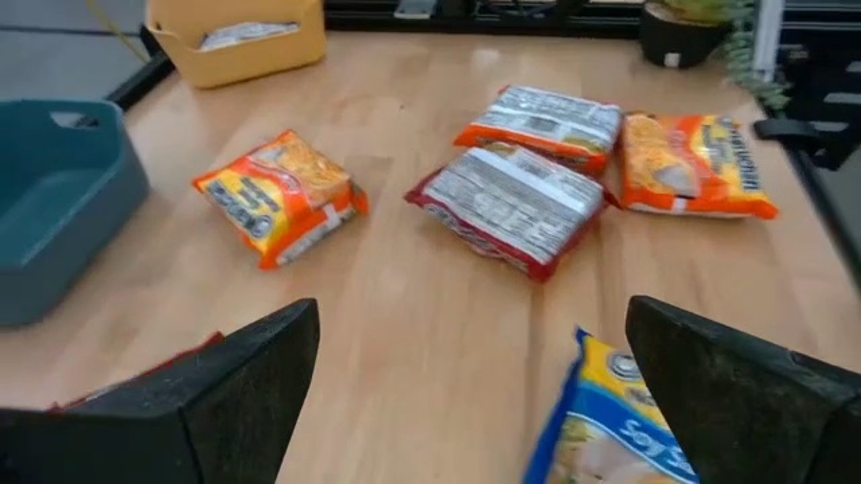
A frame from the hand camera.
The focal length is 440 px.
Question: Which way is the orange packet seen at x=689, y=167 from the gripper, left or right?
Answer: Right for the orange packet seen at x=689, y=167.

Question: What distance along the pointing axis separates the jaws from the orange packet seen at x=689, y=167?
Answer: That'd be 10.2 in.

